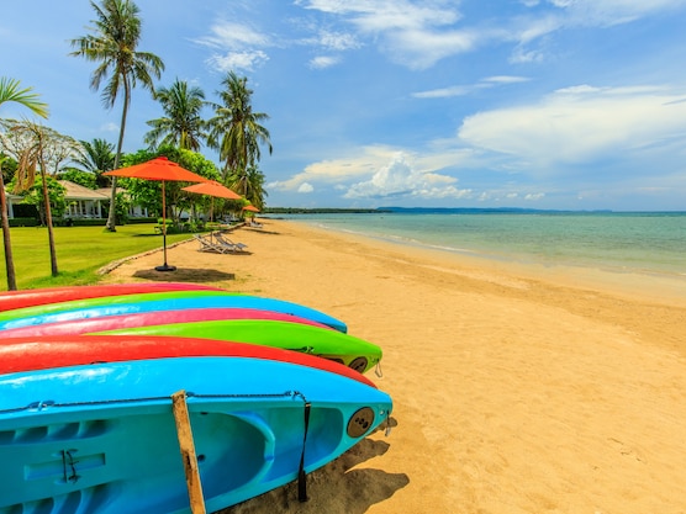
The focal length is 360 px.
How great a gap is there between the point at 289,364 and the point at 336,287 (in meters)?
6.76

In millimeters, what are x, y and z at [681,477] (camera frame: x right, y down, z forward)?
(2808, 1831, 2879)

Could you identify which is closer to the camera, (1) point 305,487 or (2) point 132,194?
(1) point 305,487

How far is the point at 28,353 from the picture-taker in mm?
1966

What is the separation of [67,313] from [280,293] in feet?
17.4

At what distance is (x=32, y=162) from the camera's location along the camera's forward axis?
23.4 ft

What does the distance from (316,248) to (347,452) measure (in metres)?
16.8

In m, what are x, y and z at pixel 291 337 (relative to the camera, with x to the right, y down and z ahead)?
(-0.42, 0.66, 2.99)

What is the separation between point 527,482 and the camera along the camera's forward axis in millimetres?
2792

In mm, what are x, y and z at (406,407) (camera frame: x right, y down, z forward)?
(679, 1599, 3802)

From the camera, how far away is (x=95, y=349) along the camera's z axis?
207 centimetres

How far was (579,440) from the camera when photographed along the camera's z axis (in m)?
3.30

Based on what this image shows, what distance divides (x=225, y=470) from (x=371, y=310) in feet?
17.2

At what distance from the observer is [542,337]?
6.12m

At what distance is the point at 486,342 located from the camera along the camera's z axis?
18.9 ft

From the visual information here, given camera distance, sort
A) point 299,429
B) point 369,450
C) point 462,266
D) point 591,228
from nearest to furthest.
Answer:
point 299,429 < point 369,450 < point 462,266 < point 591,228

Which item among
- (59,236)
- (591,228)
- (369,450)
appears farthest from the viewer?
(591,228)

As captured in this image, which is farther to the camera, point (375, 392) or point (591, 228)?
point (591, 228)

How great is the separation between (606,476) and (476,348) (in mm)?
2657

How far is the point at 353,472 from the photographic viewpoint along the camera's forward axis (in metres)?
2.85

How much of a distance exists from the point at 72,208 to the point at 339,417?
41.1 m

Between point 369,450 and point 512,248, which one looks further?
point 512,248

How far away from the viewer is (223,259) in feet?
41.9
